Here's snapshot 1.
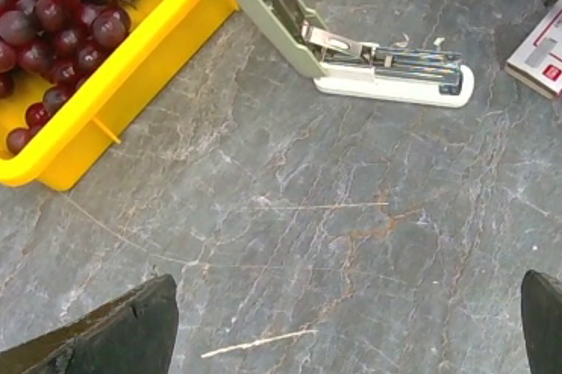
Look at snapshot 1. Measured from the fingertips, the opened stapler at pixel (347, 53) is 251 mm away.
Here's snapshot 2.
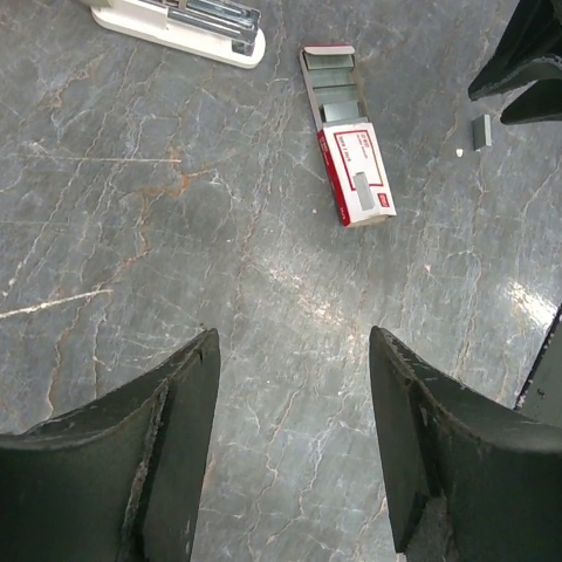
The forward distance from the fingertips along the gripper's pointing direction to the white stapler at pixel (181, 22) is 216 mm.
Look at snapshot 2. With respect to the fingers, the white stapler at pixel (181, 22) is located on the left.
